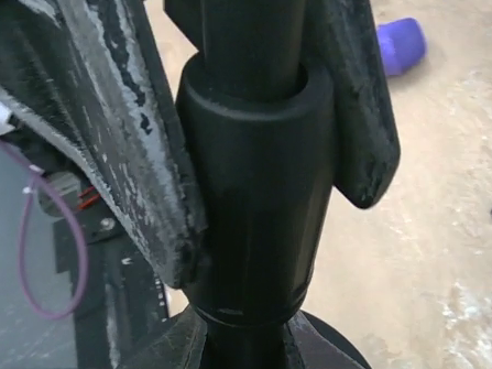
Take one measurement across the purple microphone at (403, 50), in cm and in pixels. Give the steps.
Actual size ≈ 4.5 cm
Opposite edges: (395, 21), (408, 68)
Size in pixels = sqrt((408 - 395)^2 + (68 - 21)^2) = 49 px
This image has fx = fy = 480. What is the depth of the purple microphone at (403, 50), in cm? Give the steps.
Distance from the camera = focal length * actual size / size in pixels = 480 * 4.5 / 49 = 44.1 cm
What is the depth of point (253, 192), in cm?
6.7
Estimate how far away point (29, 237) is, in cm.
58.0
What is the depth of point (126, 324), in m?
0.497
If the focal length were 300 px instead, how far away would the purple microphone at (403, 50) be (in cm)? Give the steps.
Distance from the camera = focal length * actual size / size in pixels = 300 * 4.5 / 49 = 27.6 cm
